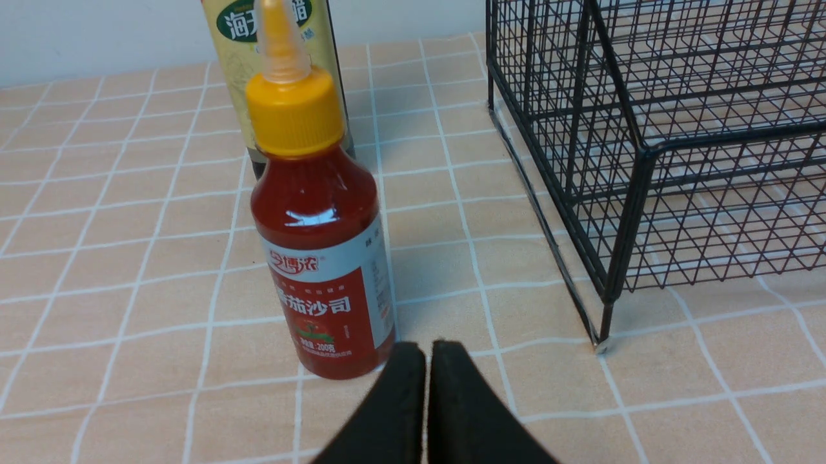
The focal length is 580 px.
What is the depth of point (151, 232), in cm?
36.2
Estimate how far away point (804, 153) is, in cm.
38.0
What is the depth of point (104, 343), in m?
0.30
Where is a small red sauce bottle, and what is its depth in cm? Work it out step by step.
Position in the image: (313, 205)
Edge pixels: (251, 205), (366, 170)
Size in pixels = sqrt((366 - 251)^2 + (205 - 170)^2) = 120 px
Real size ≈ 4.4 cm
Depth = focal length * real size / size in pixels = 580 * 4.4 / 120 = 21.3 cm
